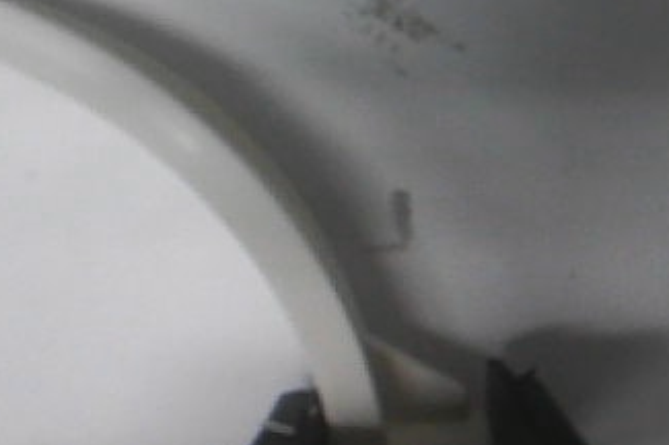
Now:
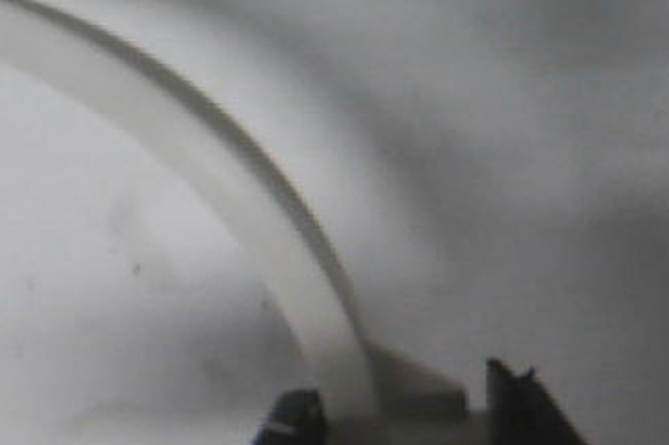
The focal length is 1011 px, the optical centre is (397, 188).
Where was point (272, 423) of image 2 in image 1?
on the gripper
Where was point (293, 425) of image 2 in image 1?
on the gripper
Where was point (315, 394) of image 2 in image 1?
on the gripper
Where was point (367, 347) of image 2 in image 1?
moved
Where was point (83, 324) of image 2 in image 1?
out of view
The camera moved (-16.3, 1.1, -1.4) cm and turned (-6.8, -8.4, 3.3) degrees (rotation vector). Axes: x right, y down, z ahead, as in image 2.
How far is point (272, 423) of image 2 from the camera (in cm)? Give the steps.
Match in image 1: it moves with the camera, so can't triangulate
Depth by eye ≈ 10.3 cm
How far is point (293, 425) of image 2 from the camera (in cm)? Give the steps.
Match in image 1: it moves with the camera, so can't triangulate
Depth by eye ≈ 10.2 cm
